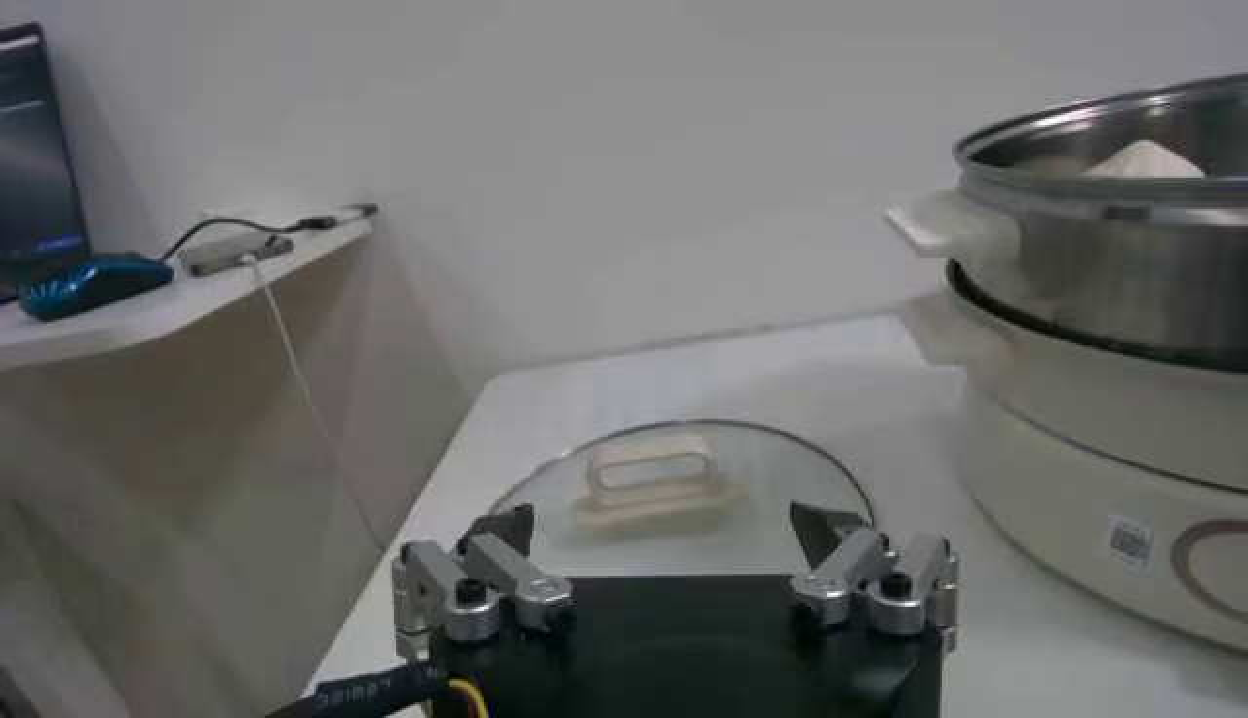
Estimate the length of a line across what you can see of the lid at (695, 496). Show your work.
Physical size ≈ 27.9 cm
Edge pixels: (500, 500), (864, 494)
Apparent size = √((864 - 500)² + (500 - 494)²) = 364 px
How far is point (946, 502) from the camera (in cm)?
42.4
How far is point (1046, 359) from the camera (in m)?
0.297
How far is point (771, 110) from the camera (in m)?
0.651
